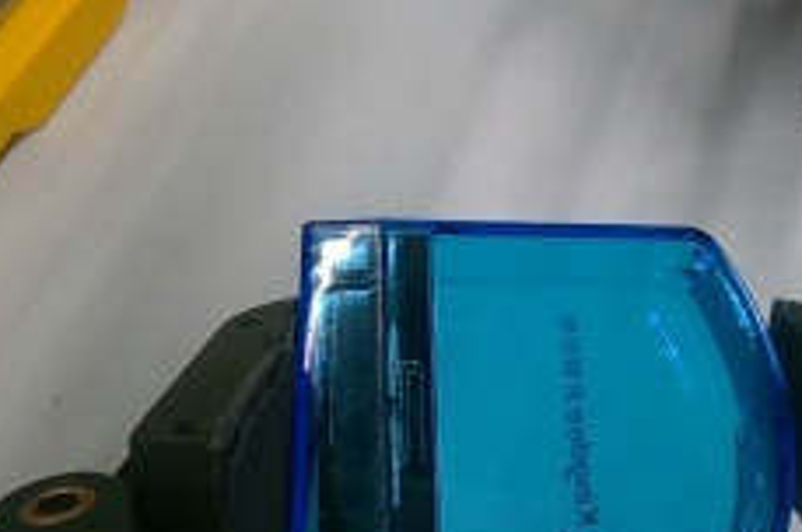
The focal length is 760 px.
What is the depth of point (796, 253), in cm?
25.9
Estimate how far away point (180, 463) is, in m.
0.064
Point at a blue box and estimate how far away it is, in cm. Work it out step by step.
Pixel: (544, 428)
Edge pixels: (292, 434), (789, 434)
Span in pixels = 789 - 292 = 497 px
Real span ≈ 5.3 cm
Distance from the camera = focal length · real span / span in pixels = 760 · 5.3 / 497 = 8.1 cm
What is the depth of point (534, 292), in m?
0.085
